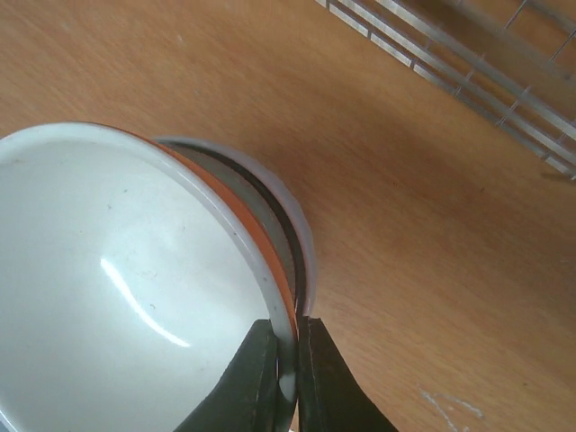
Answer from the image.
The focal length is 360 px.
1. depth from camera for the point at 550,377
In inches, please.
8.7 inches.
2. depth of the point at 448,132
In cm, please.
I'd estimate 22.2 centimeters.
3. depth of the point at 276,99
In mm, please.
Roughly 231 millimeters.
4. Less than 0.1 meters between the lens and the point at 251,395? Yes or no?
yes
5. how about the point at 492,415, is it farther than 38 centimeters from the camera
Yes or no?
no
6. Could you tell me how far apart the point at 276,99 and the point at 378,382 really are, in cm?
roughly 19.6 centimeters
